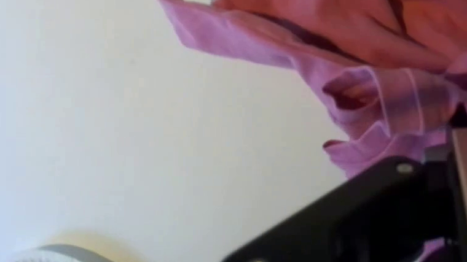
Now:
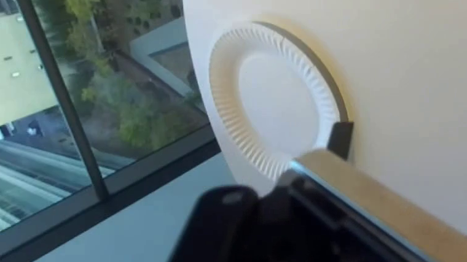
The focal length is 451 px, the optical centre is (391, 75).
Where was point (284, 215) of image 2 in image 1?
on the gripper
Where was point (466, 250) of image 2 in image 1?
on the gripper
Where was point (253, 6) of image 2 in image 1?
[49, 224]
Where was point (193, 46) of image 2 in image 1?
out of view
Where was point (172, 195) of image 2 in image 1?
out of view
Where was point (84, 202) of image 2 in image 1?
out of view
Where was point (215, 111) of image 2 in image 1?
out of view
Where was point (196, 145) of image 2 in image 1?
out of view
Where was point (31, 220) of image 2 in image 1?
out of view
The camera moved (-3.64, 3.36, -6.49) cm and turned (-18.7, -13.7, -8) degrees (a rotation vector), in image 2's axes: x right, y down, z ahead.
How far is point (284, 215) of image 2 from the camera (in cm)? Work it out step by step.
In image 1: it moves with the camera, so can't triangulate
Depth ≈ 10.8 cm
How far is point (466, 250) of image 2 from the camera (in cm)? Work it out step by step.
In image 1: it moves with the camera, so can't triangulate
Depth ≈ 8.1 cm
